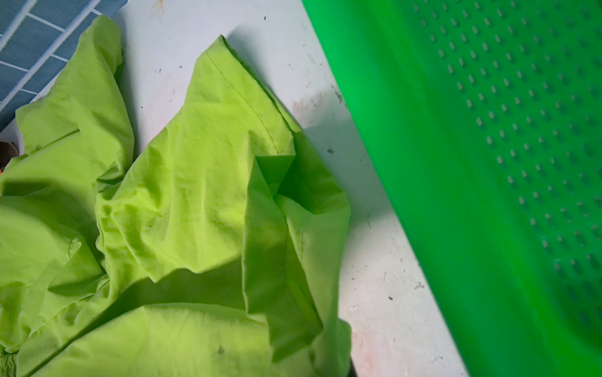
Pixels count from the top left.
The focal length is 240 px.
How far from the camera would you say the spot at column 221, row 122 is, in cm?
about 21.4 cm
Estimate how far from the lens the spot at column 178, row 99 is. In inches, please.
about 10.6 in
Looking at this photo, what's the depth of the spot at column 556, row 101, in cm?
about 12.0 cm
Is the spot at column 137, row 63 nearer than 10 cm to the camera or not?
no
